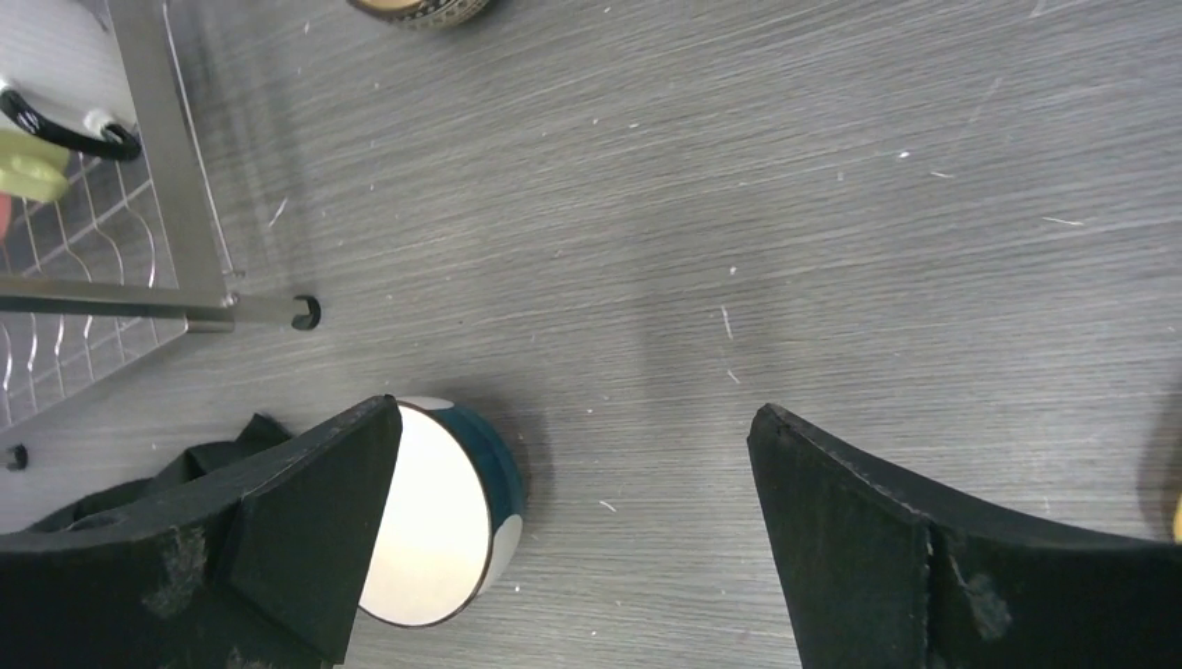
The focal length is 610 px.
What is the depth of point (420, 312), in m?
0.36
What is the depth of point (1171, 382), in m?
0.23
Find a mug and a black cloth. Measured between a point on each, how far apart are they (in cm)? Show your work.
Mug: pixel (449, 530), depth ~ 28.0 cm
Black cloth: pixel (259, 428), depth ~ 40.5 cm
Difference in the image plane ~ 15.9 cm
Depth difference = 40.5 - 28.0 = 12.5 cm
Distance = sqrt(difference in the image plane**2 + depth difference**2) = sqrt(15.9**2 + 12.5**2) = 20.2 cm
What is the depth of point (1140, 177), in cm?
22.7
